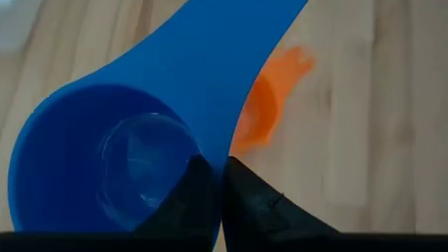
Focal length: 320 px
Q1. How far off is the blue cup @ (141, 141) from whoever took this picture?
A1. 0.143 m

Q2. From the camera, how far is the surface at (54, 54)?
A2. 0.340 m

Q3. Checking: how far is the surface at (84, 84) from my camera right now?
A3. 0.101 m

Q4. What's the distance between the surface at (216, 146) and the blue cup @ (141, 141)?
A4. 0.054 m

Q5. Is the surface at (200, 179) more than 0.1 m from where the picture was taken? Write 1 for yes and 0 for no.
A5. 0

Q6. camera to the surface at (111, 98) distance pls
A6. 0.117 m

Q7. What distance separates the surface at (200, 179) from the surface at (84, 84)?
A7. 0.052 m

